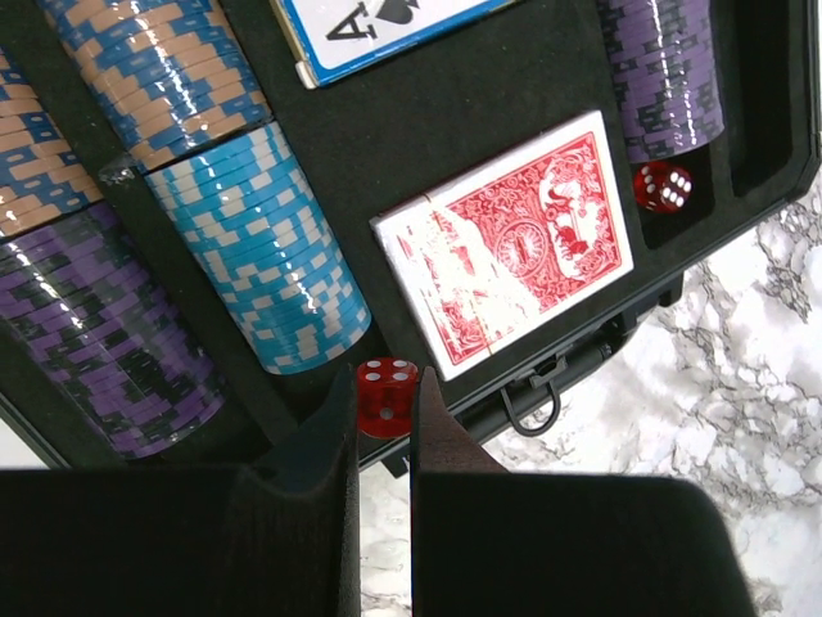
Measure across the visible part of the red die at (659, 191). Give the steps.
True span ≈ 1.9 cm
Edge pixels: (653, 209), (670, 165)
Apparent span = sqrt((670 - 653)^2 + (209 - 165)^2) = 47 px
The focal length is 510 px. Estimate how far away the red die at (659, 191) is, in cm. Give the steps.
Distance from the camera = focal length * true span / apparent span = 510 * 1.9 / 47 = 20.6 cm
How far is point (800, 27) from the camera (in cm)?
20.8
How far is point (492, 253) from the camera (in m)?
0.176
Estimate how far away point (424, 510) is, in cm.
3.4
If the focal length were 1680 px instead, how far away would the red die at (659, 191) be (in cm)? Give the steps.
Distance from the camera = focal length * true span / apparent span = 1680 * 1.9 / 47 = 67.9 cm
